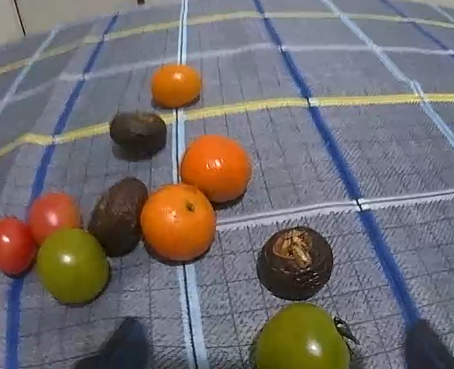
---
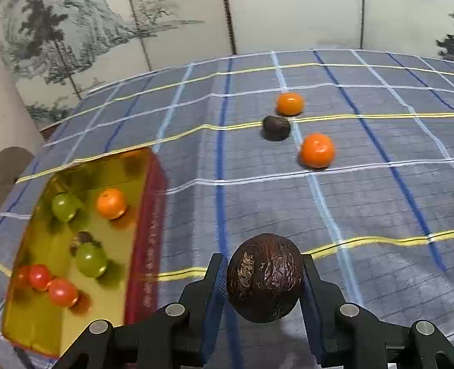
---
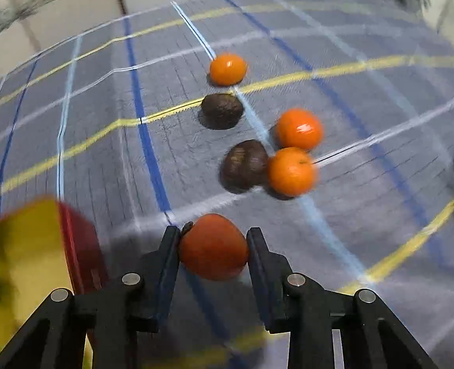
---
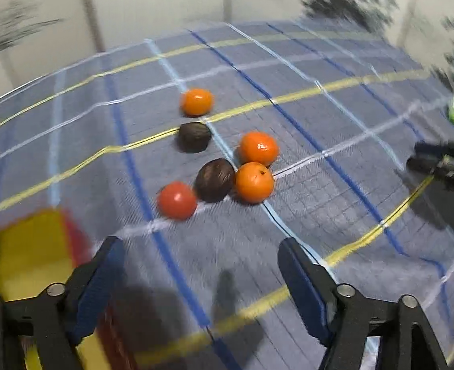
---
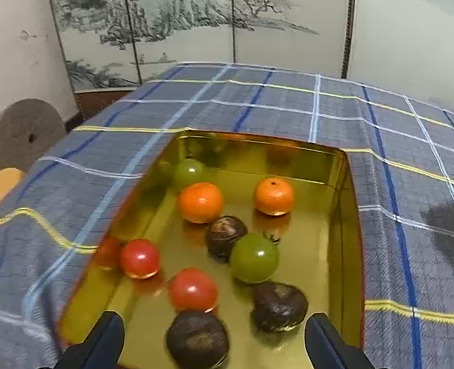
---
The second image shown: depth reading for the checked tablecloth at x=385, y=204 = 0.230 metres
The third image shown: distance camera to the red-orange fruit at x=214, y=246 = 0.102 metres
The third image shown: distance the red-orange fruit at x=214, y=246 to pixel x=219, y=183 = 0.097 metres
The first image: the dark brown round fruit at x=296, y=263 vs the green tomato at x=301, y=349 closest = the green tomato
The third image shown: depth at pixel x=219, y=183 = 0.196 metres
